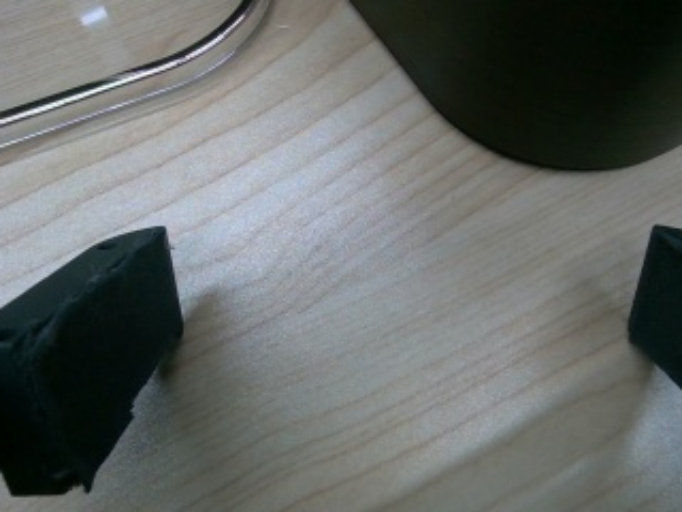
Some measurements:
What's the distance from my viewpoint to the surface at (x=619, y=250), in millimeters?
approx. 105 mm
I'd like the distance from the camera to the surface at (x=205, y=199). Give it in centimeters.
approx. 12 cm
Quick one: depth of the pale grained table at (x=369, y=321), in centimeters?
approx. 10 cm
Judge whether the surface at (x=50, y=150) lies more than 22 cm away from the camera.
no
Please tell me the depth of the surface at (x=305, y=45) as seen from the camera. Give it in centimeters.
approx. 13 cm
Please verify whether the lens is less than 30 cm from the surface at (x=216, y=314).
yes
